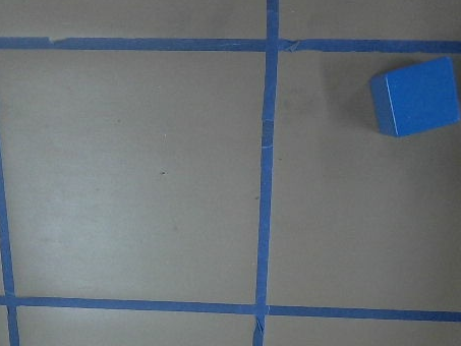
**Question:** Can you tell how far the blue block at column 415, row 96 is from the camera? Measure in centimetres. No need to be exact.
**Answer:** 35 cm.

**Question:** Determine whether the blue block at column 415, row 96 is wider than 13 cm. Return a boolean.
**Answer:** False

